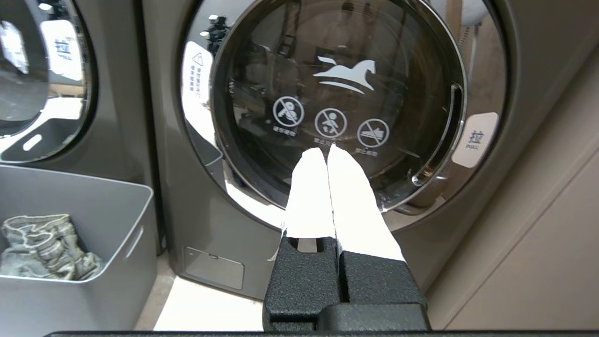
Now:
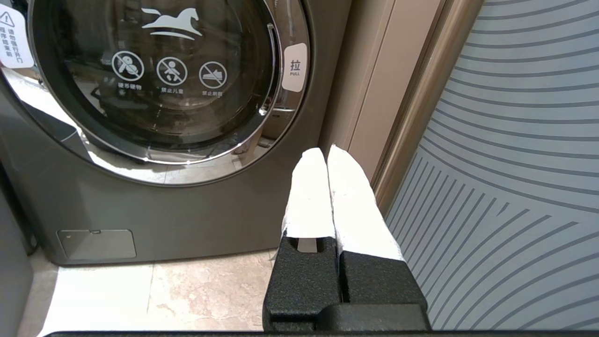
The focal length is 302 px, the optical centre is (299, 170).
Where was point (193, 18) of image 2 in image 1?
[368, 71]
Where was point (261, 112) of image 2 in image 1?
[413, 180]
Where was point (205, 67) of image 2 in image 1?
[366, 124]
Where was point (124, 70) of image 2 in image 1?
[283, 115]
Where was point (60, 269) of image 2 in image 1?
[176, 278]
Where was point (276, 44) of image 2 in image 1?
[457, 109]
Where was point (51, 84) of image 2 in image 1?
[216, 118]
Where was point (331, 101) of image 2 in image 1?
[503, 181]
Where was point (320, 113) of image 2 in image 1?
[488, 194]
